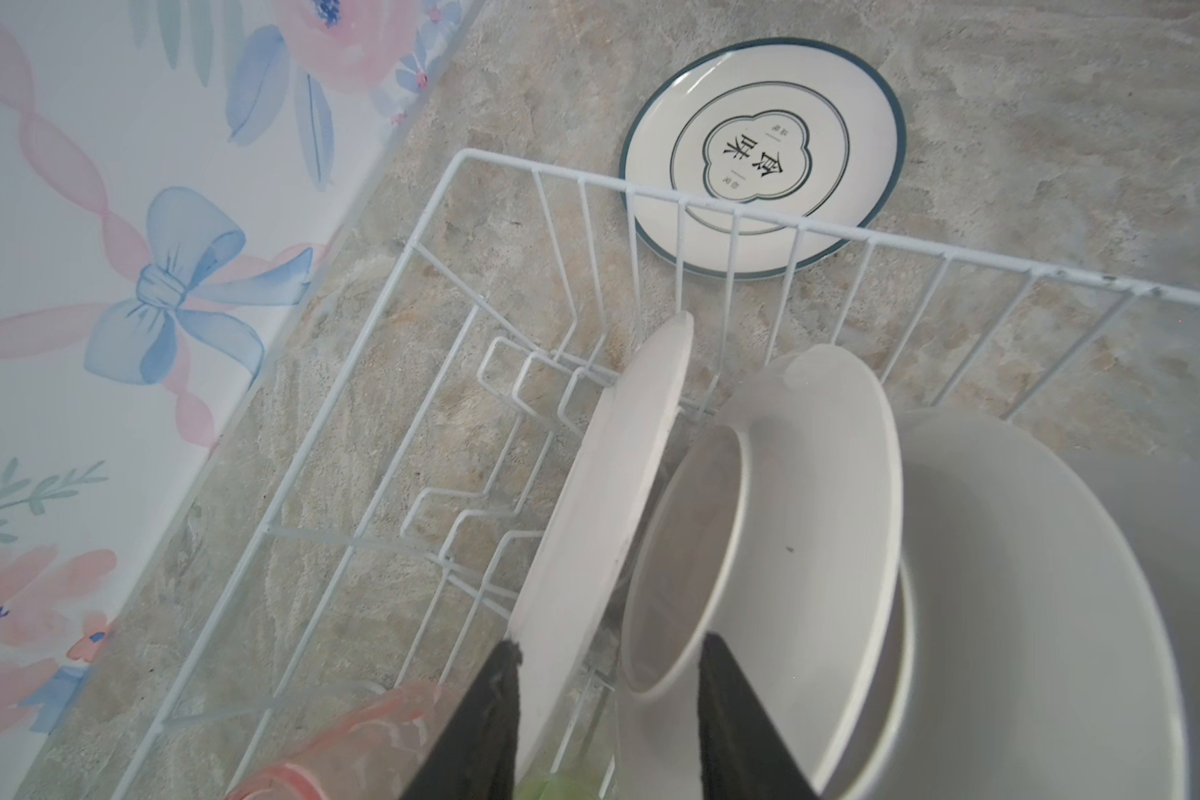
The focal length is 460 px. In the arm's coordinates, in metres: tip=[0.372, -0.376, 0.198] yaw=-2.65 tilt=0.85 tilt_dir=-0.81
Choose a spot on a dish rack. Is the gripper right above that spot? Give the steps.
Dish rack: at (519, 302)
Going straight down, the gripper lands at: (654, 631)
Error right in the image ≈ -0.111 m
Error up in the image ≈ 0.200 m
Image right, in the arm's axes = (cos(yaw), sin(yaw)) = (cos(-2.65), sin(-2.65)) = (-0.882, -0.472)
Image up, in the arm's axes = (-sin(yaw), cos(yaw)) = (0.472, -0.882)
Move = error right × image right + error up × image up = -0.111 × (-0.882, -0.472) + 0.200 × (0.472, -0.882) = (0.192, -0.124) m
Goal = tip + move = (0.372, -0.376) + (0.192, -0.124) = (0.564, -0.500) m
Distance to move = √(0.192² + (-0.124)²) = 0.229 m
Lined up (within 0.02 m)? 0.229 ≥ 0.02, so no
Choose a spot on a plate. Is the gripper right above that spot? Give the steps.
Plate: at (775, 128)
Going straight down, the gripper lands at: (654, 631)
Error right in the image ≈ 0.084 m
Error up in the image ≈ 0.290 m
Image right, in the arm's axes = (cos(yaw), sin(yaw)) = (cos(-2.65), sin(-2.65)) = (-0.882, -0.472)
Image up, in the arm's axes = (-sin(yaw), cos(yaw)) = (0.472, -0.882)
Move = error right × image right + error up × image up = 0.084 × (-0.882, -0.472) + 0.290 × (0.472, -0.882) = (0.063, -0.295) m
Goal = tip + move = (0.372, -0.376) + (0.063, -0.295) = (0.435, -0.671) m
Distance to move = √(0.063² + (-0.295)²) = 0.302 m
Lined up (within 0.02 m)? 0.302 ≥ 0.02, so no
